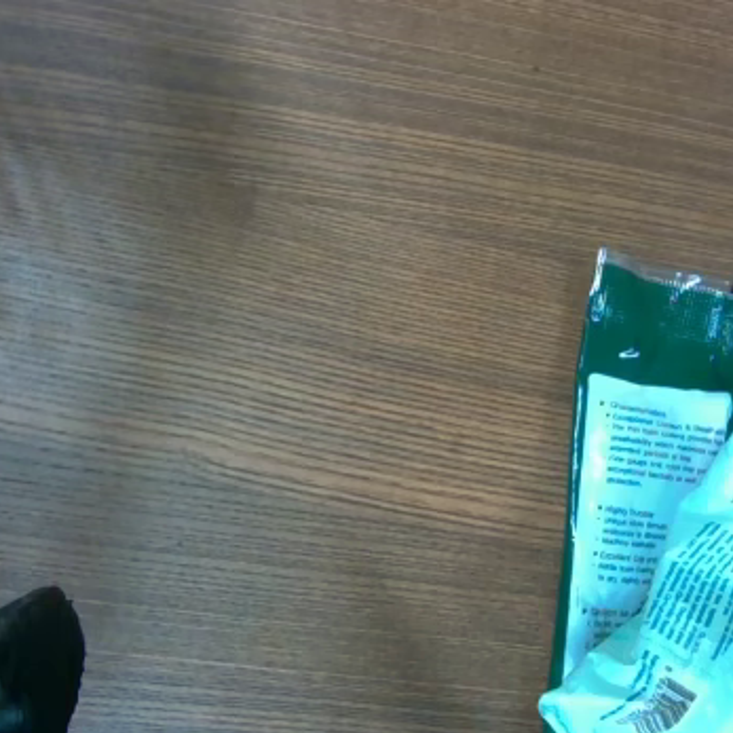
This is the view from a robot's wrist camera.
Right now, the green packet is seven inches from the gripper tips.
